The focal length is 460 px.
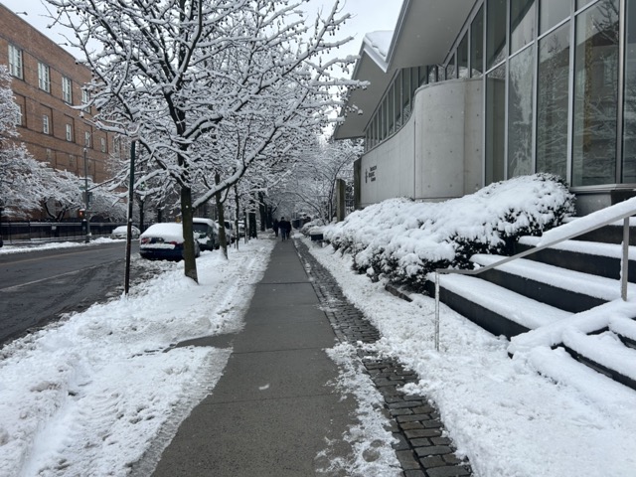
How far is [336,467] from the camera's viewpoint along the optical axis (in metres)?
2.93

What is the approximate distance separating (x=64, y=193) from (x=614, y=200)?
143ft

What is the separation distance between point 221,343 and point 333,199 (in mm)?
33319

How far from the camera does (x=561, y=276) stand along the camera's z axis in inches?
187

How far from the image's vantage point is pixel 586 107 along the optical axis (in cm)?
697

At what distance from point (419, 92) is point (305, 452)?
10.1 meters

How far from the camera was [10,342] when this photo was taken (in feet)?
19.9

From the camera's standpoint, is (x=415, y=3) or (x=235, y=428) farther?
(x=415, y=3)

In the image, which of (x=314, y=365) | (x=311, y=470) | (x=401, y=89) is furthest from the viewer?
(x=401, y=89)

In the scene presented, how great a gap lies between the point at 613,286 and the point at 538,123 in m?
5.21

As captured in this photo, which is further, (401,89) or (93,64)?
(401,89)

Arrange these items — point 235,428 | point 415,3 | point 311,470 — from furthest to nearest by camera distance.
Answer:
point 415,3, point 235,428, point 311,470

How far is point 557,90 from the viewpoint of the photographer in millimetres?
7797

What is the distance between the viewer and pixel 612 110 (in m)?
6.46

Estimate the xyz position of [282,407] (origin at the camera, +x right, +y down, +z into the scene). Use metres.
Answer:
(-0.29, 1.41, 3.84)

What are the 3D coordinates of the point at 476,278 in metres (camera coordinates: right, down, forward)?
(2.32, 0.59, 6.75)

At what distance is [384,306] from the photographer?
7.29m

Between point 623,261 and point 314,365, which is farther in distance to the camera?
point 314,365

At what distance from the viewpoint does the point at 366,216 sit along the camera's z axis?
1227 cm

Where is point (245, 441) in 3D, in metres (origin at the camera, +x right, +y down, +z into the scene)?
(-0.51, 1.45, 3.29)

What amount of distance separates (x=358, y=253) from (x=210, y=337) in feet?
14.6

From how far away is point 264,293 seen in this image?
377 inches

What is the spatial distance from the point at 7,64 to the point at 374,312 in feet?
157
